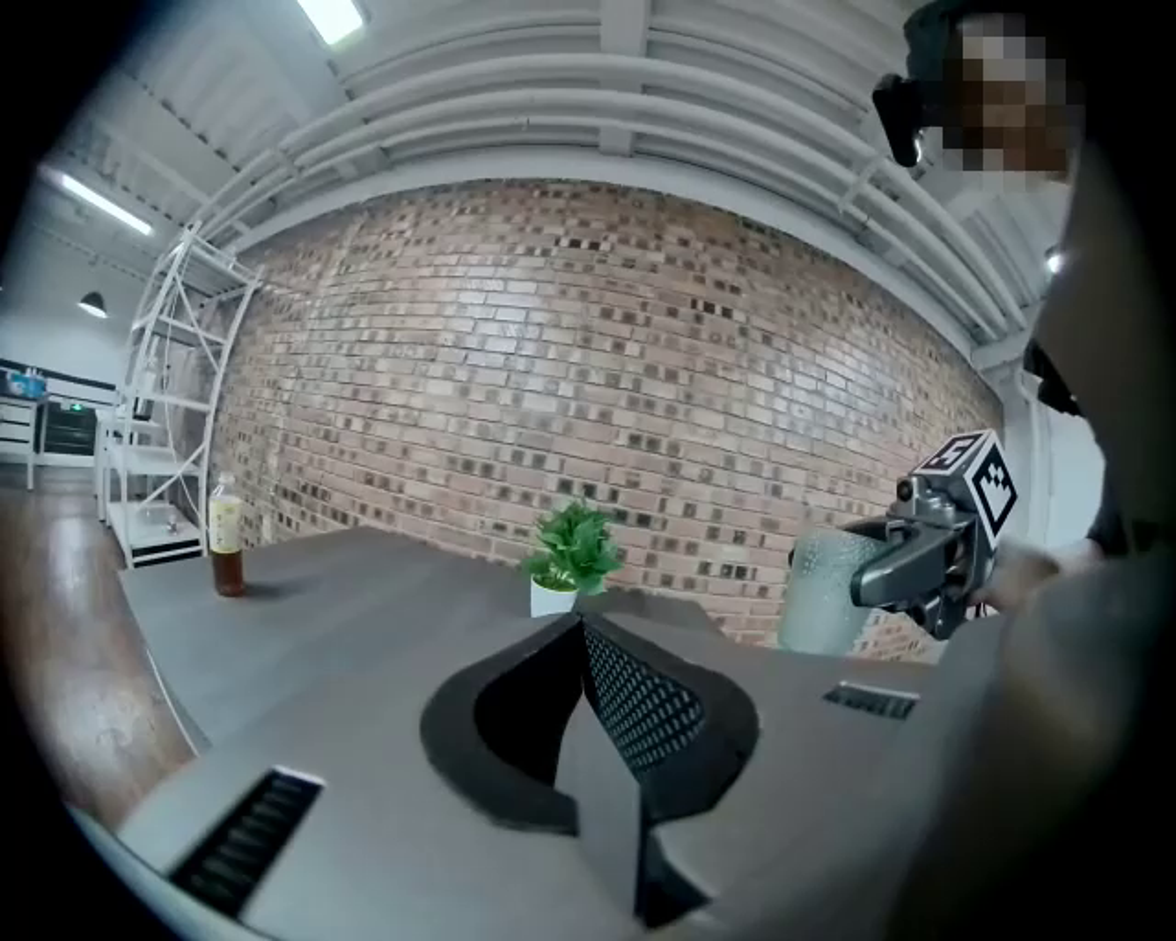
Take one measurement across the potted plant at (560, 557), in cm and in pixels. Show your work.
True size ≈ 20.1 cm
Opposite edges: (523, 564), (616, 549)
Size in pixels = √((616 − 523)² + (564 − 549)²) = 94 px
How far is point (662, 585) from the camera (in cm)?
84.6
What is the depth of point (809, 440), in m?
0.856
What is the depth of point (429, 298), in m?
0.884
